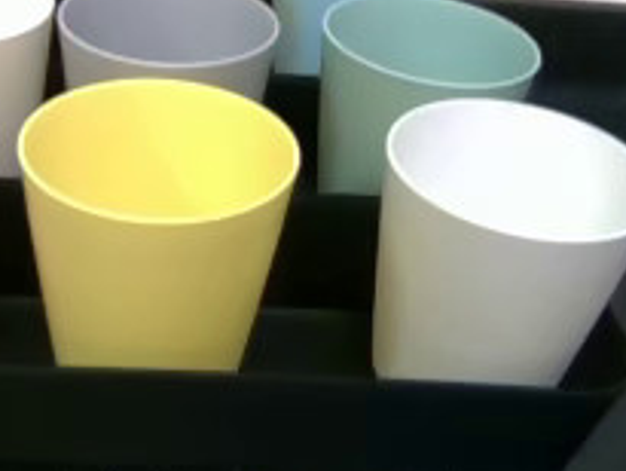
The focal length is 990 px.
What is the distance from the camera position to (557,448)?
0.289 meters

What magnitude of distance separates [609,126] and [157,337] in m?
0.309

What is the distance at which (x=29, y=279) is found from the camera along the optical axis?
0.330m

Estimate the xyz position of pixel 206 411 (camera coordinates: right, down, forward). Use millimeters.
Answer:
(-29, 47, 266)

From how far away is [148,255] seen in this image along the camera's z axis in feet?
0.789

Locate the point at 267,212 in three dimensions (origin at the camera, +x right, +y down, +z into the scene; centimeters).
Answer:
(-1.2, -0.6, 24.9)

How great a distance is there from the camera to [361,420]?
27.4 centimetres

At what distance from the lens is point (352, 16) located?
0.356 m

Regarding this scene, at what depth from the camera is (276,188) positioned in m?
0.271

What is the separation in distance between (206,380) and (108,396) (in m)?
0.026

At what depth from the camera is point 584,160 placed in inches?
11.70

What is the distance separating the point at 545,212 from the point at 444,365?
58mm

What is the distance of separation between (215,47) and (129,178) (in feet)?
0.298

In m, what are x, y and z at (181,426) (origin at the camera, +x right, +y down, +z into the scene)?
(-0.036, 0.052, 0.269)

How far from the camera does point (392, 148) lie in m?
0.278

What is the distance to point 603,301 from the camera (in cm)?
27.6
